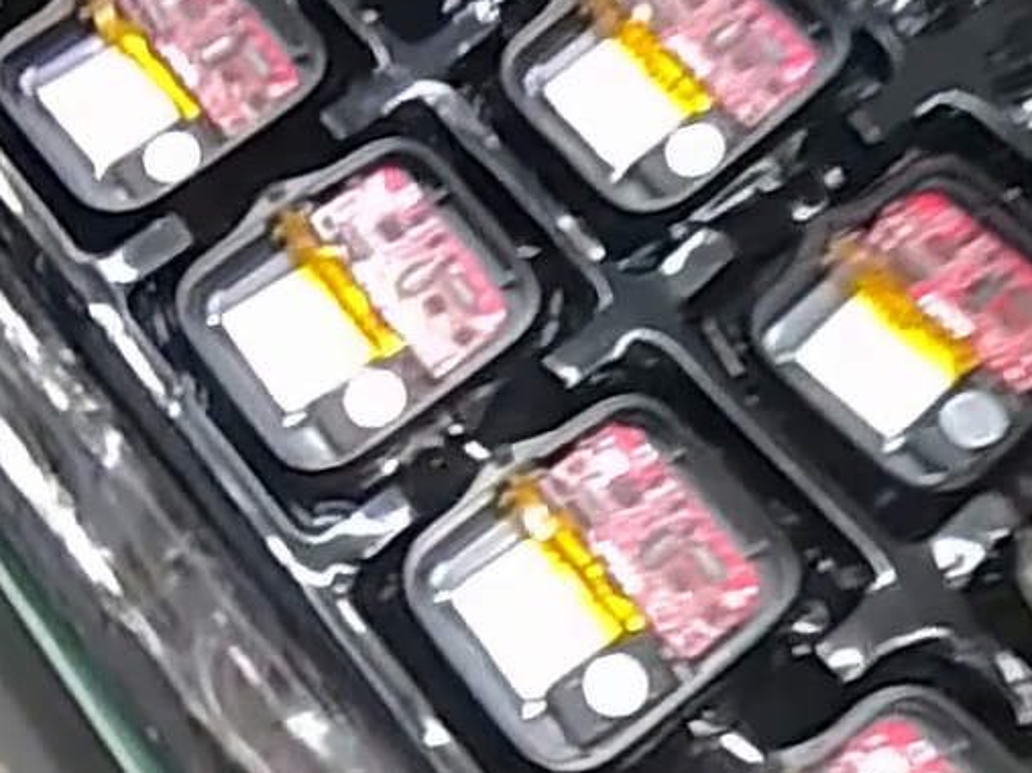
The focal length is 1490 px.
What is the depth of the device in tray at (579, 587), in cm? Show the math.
Edges: (468, 692), (733, 474)
Actual span: about 4.4 cm
Span in the image = sqrt((733 - 468)^2 + (692 - 474)^2) = 343 px
Depth = focal length * actual span / span in the image = 1490 * 4.4 / 343 = 19.1 cm
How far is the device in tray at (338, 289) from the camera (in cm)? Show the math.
Edges: (227, 399), (475, 206)
Actual span: about 4.3 cm
Span in the image = sqrt((475 - 227)^2 + (399 - 206)^2) = 314 px
Depth = focal length * actual span / span in the image = 1490 * 4.3 / 314 = 20.4 cm
